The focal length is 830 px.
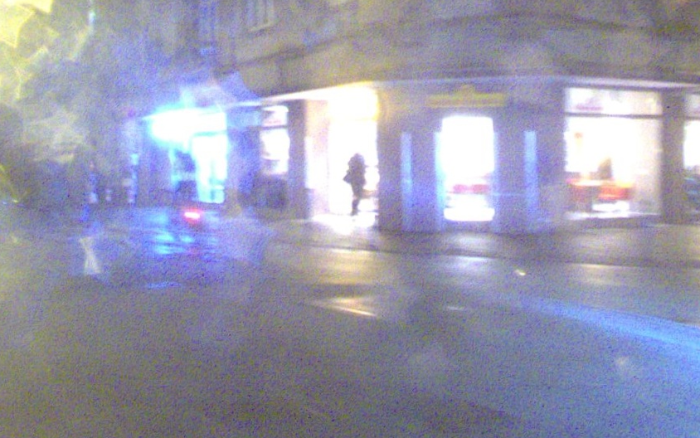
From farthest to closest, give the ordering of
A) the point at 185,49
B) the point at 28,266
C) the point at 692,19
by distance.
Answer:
the point at 185,49 → the point at 692,19 → the point at 28,266

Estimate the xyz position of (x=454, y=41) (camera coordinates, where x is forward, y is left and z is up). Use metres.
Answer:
(16.96, -2.14, 3.54)

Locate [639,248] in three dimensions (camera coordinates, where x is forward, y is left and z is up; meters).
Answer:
(14.51, -4.86, -0.46)

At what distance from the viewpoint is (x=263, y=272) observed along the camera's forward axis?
1166cm

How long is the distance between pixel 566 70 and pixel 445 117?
268 centimetres

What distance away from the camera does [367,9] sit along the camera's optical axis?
18157 millimetres

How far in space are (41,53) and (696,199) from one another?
35814mm

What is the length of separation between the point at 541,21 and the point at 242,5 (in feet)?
32.8

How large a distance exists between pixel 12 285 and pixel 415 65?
9.63 m

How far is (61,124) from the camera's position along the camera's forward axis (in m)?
40.6

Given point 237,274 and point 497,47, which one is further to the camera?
point 497,47

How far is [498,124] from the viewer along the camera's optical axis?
16.8 metres

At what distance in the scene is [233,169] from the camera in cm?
2406

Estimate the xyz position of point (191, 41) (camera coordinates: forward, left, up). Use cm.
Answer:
(2673, 528, 571)

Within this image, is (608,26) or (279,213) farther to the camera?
(279,213)

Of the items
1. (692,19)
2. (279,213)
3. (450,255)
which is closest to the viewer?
(450,255)

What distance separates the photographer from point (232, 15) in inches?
937

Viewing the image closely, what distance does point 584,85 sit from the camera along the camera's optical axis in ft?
57.0

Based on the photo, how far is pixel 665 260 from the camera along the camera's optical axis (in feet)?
44.0

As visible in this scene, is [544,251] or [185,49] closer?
[544,251]

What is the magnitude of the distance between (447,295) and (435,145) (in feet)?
9.74

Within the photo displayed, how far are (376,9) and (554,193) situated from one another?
5327 mm

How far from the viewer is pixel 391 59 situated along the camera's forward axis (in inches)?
695
